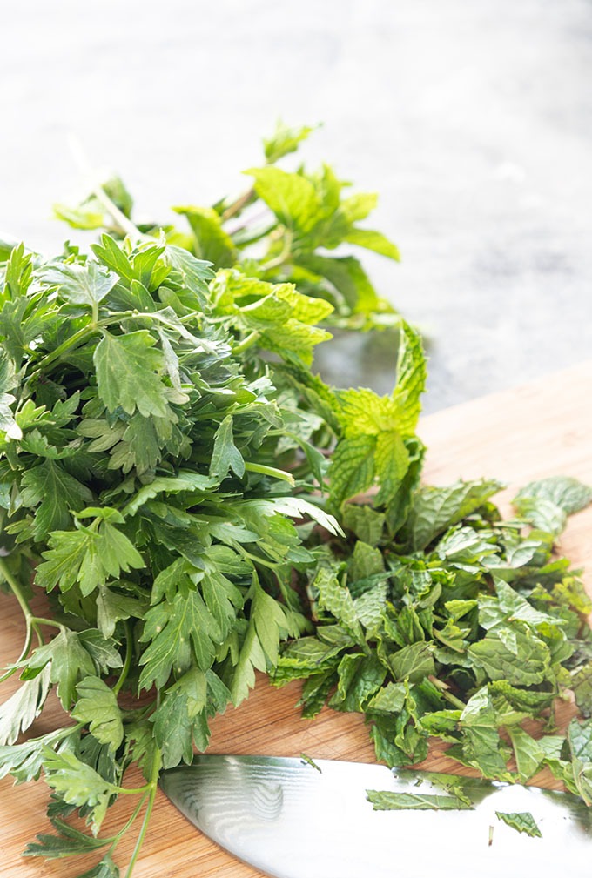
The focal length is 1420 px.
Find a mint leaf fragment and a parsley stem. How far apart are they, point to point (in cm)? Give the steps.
Mint leaf fragment: at (414, 801), depth ≈ 36.8 cm
Parsley stem: at (126, 661), depth ≈ 37.0 cm
Offset in the image plane ≈ 8.3 cm
Depth offset = 37.0 - 36.8 = 0.2 cm
Straight-line distance = √(offset in the image plane² + depth offset²) = √(8.3² + 0.2²) = 8.3 cm
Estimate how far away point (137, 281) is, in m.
0.35
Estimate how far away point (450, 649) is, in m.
0.39
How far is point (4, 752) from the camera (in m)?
0.35
